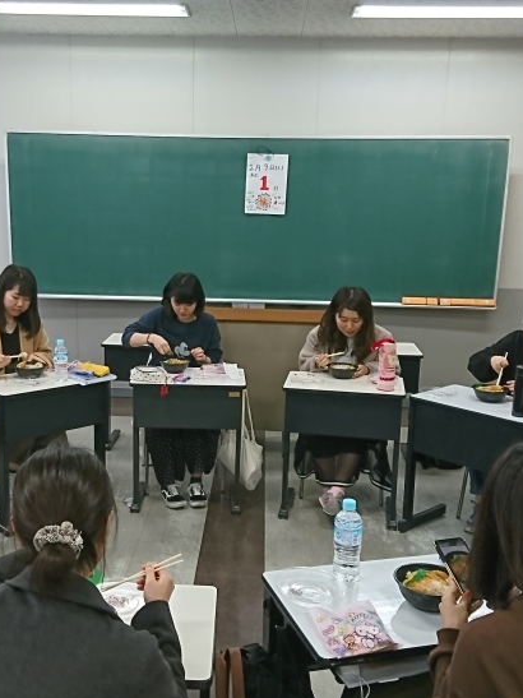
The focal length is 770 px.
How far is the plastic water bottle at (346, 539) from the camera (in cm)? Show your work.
Edge pixels: (347, 497), (347, 582)
True size ≈ 22.6 cm
Size in the image = 582 - 497 = 85 px
Depth = focal length · true size / size in the image = 770 · 22.6 / 85 = 204.7 cm
